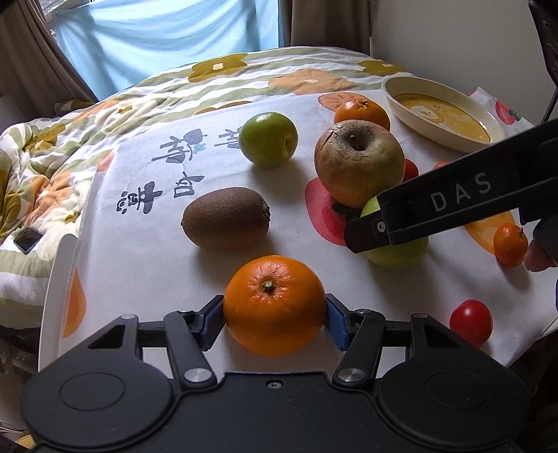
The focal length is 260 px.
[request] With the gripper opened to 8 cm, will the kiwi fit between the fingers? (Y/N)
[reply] Y.
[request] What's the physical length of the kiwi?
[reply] 6.4 cm.
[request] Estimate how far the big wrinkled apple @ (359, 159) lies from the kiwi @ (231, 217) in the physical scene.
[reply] 9.8 cm.
